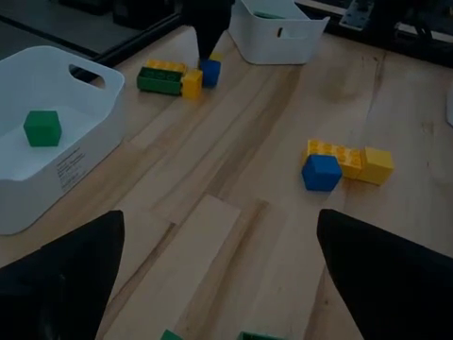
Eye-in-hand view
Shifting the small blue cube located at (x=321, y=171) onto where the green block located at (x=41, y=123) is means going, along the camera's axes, 30.5 centimetres left, 5.3 centimetres up and 0.8 centimetres forward.
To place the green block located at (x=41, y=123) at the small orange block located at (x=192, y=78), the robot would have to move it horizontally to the right in the image.
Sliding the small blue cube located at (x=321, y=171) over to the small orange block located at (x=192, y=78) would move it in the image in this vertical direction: up.
